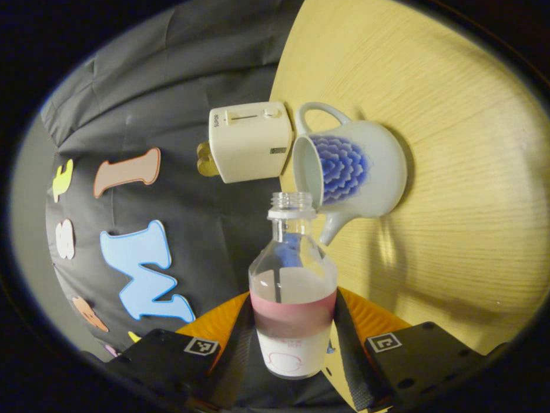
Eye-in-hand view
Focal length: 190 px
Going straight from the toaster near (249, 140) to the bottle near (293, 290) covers 11.2 inches.
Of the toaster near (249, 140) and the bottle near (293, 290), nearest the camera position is the bottle.
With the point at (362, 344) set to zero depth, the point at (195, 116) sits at 18.4 inches.
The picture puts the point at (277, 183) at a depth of 22.1 inches.
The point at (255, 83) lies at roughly 21.7 inches from the camera.
